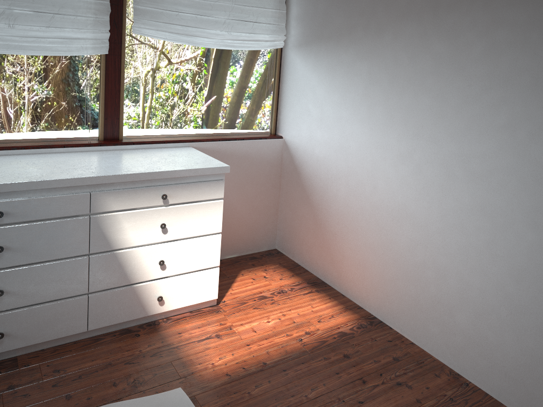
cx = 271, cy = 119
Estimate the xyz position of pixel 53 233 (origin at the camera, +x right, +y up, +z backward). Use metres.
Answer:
(-1.05, -0.55, -2.23)

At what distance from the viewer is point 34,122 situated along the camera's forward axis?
2.76 meters

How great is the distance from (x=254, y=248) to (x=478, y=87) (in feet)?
7.02

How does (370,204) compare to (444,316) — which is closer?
(444,316)

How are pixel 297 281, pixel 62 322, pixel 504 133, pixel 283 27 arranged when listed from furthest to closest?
1. pixel 283 27
2. pixel 297 281
3. pixel 62 322
4. pixel 504 133

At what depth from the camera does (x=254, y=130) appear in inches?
143

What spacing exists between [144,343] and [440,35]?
88.0 inches

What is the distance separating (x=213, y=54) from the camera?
10.9 ft

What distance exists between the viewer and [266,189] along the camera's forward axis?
3.61m

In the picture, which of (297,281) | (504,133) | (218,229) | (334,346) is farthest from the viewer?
(297,281)

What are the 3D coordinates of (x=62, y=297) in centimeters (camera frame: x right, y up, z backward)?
(-104, -88, -230)

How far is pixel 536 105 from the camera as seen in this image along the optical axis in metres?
2.02

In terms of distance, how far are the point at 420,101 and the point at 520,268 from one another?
94 cm

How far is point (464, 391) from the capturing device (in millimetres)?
2225

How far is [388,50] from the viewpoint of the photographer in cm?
273

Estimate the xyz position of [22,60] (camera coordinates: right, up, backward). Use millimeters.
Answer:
(-1442, 341, -2680)

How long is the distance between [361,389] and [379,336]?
486mm

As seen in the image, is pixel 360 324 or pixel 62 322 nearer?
pixel 62 322

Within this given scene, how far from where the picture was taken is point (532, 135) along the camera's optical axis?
80.1 inches

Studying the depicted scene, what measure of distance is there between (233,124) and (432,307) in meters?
1.82

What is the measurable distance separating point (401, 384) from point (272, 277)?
119 centimetres

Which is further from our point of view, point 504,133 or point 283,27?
point 283,27

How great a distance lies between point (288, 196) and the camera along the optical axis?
11.8 feet
